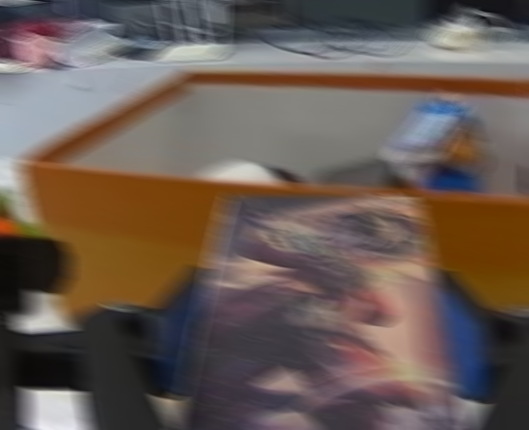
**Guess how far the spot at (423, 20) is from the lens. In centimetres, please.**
164.5

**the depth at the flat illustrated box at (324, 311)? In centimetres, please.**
12.4

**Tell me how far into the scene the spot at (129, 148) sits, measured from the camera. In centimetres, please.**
44.1

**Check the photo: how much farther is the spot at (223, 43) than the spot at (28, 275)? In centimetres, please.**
156.5

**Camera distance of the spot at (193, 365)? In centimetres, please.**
11.4

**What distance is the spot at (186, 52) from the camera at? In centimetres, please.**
163.2

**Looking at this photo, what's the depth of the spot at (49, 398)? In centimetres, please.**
31.9

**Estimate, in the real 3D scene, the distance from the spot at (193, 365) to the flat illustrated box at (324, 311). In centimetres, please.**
3.0

